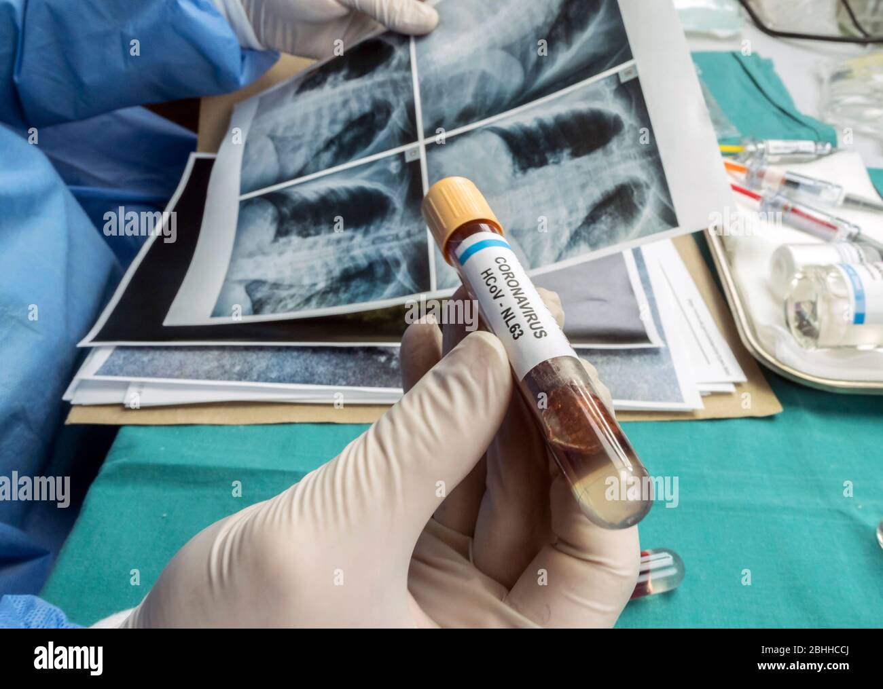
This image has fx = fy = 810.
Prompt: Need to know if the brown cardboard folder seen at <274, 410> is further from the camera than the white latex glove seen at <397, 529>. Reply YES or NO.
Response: YES.

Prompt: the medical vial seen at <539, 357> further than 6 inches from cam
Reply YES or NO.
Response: YES.

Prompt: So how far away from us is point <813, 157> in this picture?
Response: 43.7 centimeters.

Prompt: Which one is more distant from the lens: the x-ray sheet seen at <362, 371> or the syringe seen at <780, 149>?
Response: The syringe.

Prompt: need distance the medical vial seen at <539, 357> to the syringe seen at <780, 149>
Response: 26.8 centimeters.

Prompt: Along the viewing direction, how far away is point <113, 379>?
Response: 33.6 centimeters.

